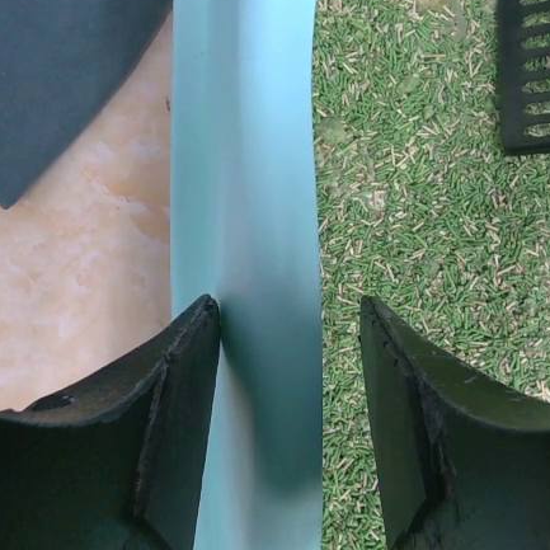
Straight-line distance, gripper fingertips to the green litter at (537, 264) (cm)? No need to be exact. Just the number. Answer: 17
